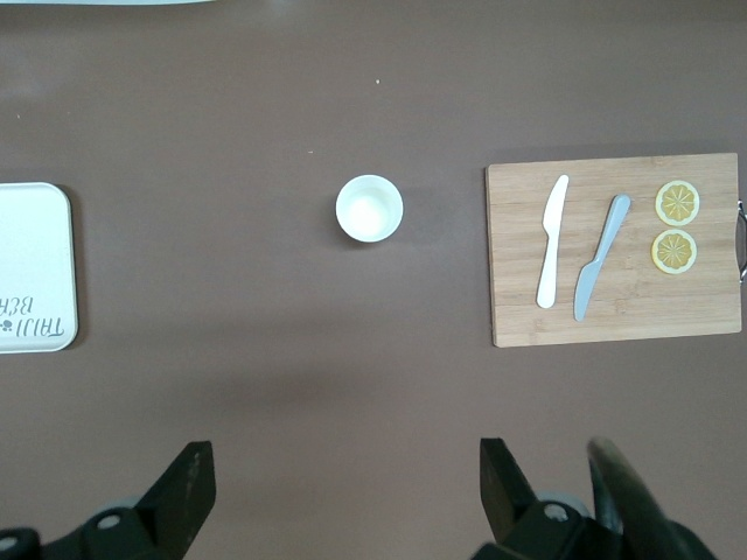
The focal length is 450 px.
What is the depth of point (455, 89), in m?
0.590
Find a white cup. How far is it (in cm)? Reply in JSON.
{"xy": [369, 203], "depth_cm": 57.2}
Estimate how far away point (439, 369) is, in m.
0.601
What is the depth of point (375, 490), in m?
0.605
